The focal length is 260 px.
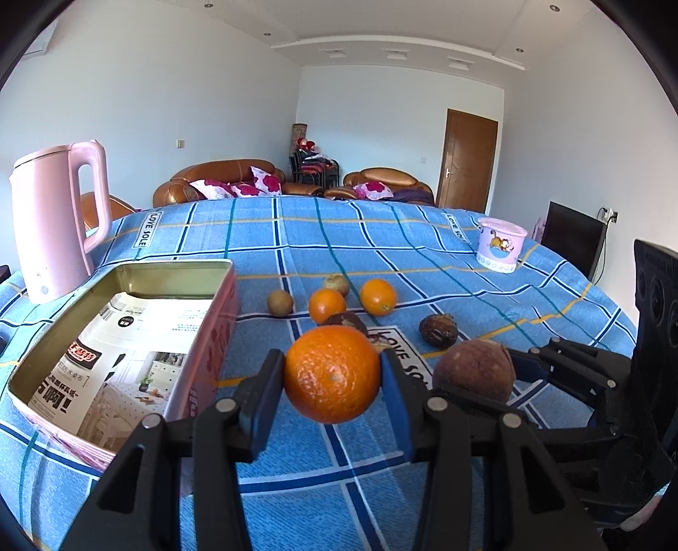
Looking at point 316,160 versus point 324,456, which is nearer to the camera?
point 324,456

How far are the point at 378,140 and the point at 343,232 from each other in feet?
13.299

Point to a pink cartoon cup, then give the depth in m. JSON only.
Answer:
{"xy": [500, 248], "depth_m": 0.387}

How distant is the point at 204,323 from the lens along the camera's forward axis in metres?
0.153

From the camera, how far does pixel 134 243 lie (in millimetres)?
333

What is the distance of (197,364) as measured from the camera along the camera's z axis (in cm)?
13.4

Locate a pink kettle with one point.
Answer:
(55, 221)

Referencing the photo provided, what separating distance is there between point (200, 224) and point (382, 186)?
3347mm

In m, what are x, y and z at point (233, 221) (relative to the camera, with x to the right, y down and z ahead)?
(-0.164, -0.116, 0.403)

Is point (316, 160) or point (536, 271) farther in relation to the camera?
point (316, 160)

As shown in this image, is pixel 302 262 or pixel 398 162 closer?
pixel 302 262

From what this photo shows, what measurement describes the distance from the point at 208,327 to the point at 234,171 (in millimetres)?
3027

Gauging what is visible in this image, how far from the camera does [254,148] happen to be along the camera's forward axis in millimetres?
3160

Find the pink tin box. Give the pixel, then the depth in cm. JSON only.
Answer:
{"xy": [127, 339], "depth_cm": 17.9}

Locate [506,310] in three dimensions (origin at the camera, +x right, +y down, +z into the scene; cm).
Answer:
(21.3, 2.4, 26.5)

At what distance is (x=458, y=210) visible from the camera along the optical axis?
1.881 ft

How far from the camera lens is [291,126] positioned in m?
3.796

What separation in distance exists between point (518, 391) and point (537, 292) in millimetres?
255

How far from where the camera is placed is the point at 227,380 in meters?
0.168

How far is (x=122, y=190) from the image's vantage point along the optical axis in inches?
63.19
